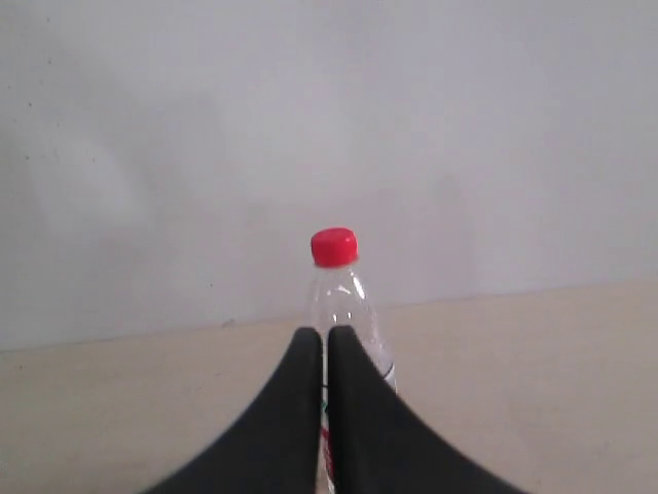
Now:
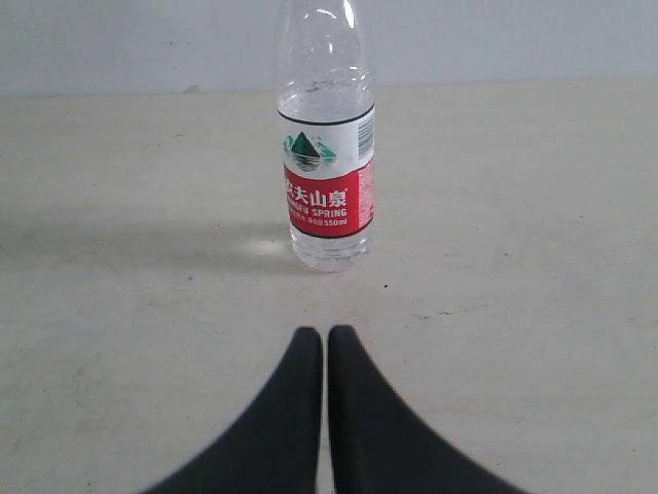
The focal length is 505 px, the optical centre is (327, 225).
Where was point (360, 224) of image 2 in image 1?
hidden
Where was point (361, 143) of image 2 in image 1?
hidden
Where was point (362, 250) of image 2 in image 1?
out of view
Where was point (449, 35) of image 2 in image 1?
[452, 257]
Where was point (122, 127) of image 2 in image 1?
[168, 366]
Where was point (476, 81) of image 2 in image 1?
[483, 293]
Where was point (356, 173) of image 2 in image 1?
hidden
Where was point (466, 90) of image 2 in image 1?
[475, 302]
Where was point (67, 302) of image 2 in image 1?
out of view
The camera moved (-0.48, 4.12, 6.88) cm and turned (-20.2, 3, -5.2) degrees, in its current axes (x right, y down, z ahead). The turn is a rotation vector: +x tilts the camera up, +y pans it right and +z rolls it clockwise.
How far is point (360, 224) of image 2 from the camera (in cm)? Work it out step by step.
In image 1: hidden, so can't triangulate
Estimated depth: about 36.8 cm
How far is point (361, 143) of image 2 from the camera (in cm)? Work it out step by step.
In image 1: hidden, so can't triangulate
Estimated depth: about 33.5 cm
